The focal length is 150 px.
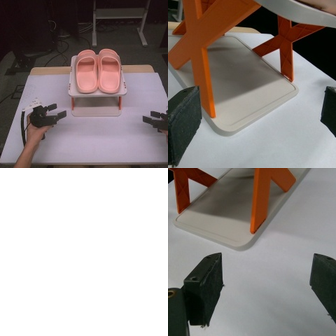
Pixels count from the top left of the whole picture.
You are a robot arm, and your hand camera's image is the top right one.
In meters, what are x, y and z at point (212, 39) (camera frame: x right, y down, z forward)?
(-0.044, -0.049, 0.166)

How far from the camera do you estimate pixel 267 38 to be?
0.616 metres

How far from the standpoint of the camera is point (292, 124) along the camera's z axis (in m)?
0.272

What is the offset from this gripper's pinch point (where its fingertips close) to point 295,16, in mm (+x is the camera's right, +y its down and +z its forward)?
(25, -57, 2)

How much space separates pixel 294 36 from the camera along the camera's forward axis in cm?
34.4

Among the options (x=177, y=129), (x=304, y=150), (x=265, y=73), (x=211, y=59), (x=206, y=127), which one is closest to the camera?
(x=177, y=129)

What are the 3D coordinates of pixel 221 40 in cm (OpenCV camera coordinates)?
(-8.1, -11.7, 40.3)

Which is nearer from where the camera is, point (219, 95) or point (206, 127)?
point (206, 127)

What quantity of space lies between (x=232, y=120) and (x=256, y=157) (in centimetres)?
5.8

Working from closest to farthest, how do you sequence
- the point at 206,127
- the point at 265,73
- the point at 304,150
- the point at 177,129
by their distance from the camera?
the point at 177,129 < the point at 206,127 < the point at 304,150 < the point at 265,73

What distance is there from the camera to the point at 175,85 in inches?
9.16

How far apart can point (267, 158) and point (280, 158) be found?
0.066 feet

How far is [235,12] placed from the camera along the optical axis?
0.138 meters

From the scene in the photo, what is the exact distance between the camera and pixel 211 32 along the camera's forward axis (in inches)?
6.45

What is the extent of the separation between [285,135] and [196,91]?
196mm

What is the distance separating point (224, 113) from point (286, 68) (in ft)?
0.704

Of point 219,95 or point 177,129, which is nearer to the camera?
point 177,129

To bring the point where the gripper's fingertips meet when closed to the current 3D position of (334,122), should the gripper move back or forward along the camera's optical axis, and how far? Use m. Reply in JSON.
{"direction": "back", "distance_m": 0.027}

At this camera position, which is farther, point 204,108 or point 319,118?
point 319,118

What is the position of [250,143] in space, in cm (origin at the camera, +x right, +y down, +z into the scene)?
(-0.2, 8.1, 20.8)

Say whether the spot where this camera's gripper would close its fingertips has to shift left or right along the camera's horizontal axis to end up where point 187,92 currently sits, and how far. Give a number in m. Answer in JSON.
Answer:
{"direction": "left", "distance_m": 0.044}

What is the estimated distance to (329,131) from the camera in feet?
0.987

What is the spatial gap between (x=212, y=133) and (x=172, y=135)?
141mm

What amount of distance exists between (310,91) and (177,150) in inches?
15.02

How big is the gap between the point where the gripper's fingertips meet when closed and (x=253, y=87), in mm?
184

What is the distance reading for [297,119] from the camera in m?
0.291

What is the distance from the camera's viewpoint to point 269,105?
270 mm
